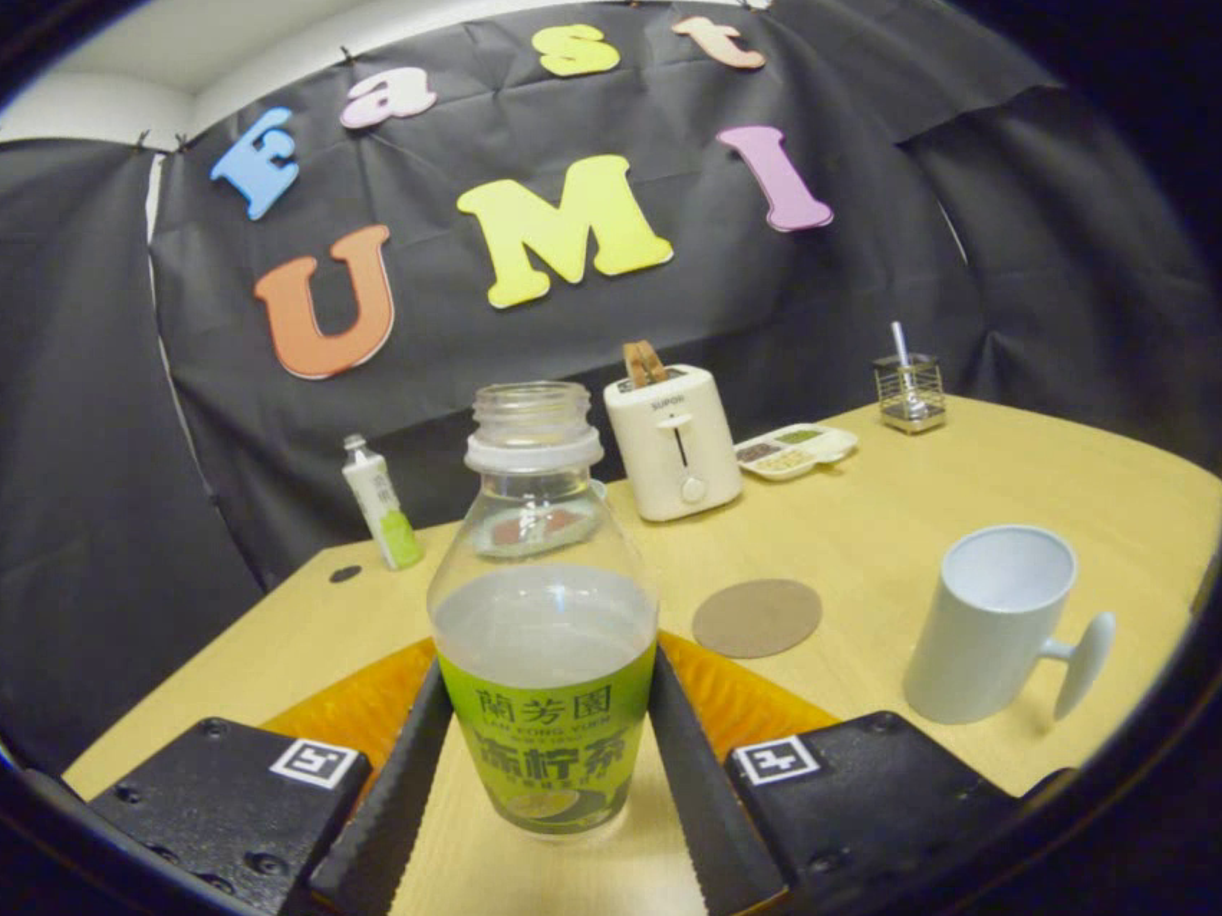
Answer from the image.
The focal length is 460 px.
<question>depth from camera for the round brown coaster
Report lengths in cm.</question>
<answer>Approximately 28.4 cm.</answer>
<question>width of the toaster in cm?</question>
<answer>Approximately 12.2 cm.</answer>
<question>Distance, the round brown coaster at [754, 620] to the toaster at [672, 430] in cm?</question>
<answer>Approximately 24.4 cm.</answer>
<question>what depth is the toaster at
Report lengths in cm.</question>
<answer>Approximately 46.5 cm.</answer>
